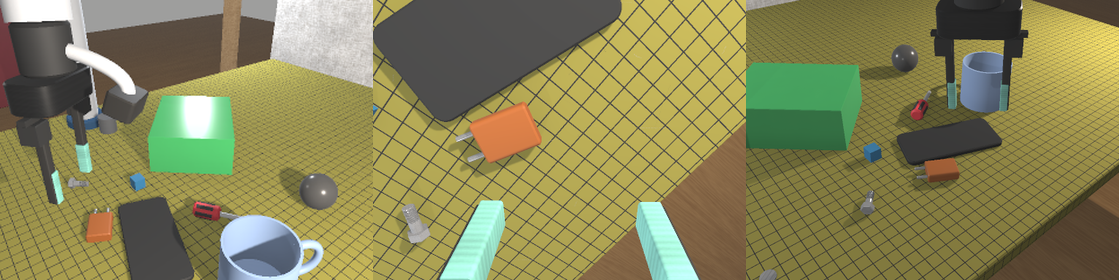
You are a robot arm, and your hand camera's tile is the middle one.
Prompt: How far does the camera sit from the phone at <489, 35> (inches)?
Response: ~7.6 in

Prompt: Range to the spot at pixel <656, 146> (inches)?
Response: ~9.2 in

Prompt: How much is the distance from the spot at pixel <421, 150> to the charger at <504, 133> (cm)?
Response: ~7.4 cm

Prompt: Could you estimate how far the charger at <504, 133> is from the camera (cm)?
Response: ~21.0 cm

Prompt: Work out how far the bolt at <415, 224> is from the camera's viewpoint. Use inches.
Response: ~9.5 in

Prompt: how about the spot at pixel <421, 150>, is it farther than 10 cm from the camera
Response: yes

